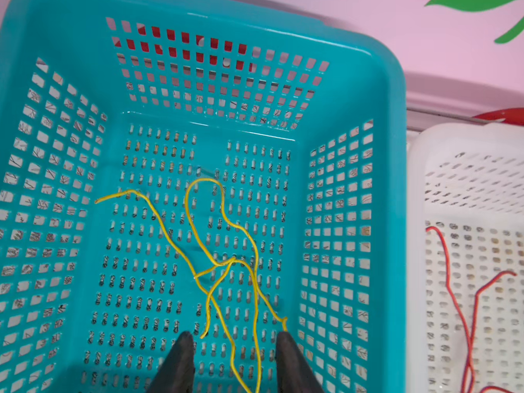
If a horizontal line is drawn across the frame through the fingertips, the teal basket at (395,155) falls above it.
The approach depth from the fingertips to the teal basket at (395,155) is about 10.0 cm.
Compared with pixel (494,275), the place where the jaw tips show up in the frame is lower.
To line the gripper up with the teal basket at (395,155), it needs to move 10.5 cm right.
